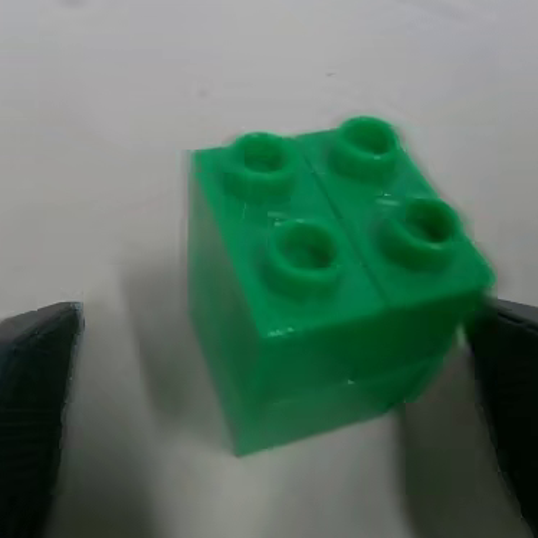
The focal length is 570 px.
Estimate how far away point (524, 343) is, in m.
0.08
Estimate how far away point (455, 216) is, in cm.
7.4
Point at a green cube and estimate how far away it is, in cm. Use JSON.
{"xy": [338, 279], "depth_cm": 7.0}
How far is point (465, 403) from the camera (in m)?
0.10
